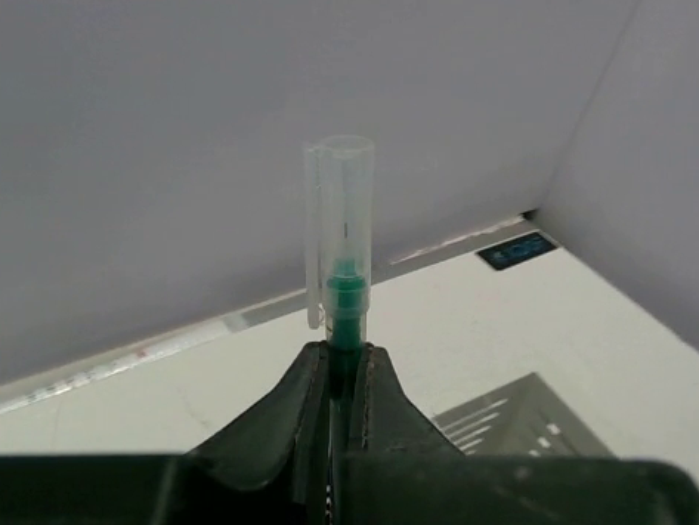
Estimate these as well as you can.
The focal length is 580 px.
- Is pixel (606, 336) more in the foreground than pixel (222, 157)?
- no
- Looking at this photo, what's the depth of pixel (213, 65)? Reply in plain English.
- About 353 mm.
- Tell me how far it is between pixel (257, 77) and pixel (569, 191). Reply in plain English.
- Estimated: 446 mm.
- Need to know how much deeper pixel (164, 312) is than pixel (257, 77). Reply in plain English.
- Pixel (164, 312) sits 79 mm further back.
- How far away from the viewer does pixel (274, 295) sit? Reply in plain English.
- Somewhere near 522 mm.
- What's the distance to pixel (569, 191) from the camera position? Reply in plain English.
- I'd say 685 mm.
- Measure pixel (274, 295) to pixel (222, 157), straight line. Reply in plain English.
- About 160 mm apart.
